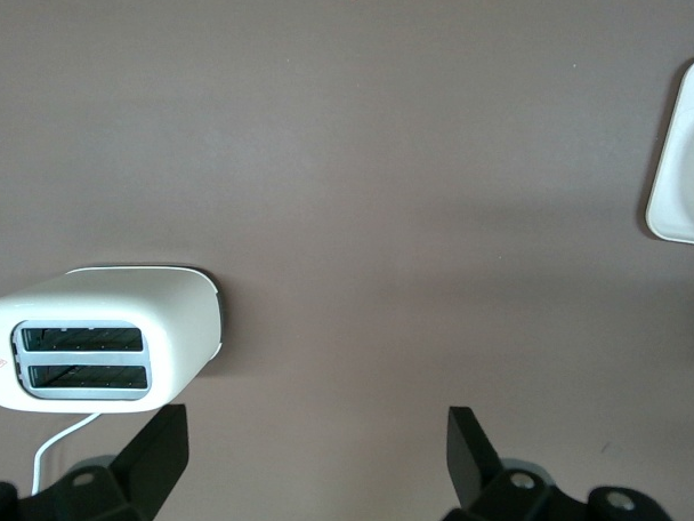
From the lens, pixel 514,323 is about 23.1 in away.
Seen from the camera, pixel 511,87 lies at a depth of 21.1 in.
The scene depth at pixel 579,165 is 21.6 in.
Pixel 514,361 has a depth from the camera of 23.5 in.
Pixel 579,165 lies at a distance from pixel 514,323 of about 8.5 in.
Straight-line distance, pixel 101,178 to pixel 511,87: 21.0 in.
The distance from the camera to pixel 271,322 is 23.7 in.
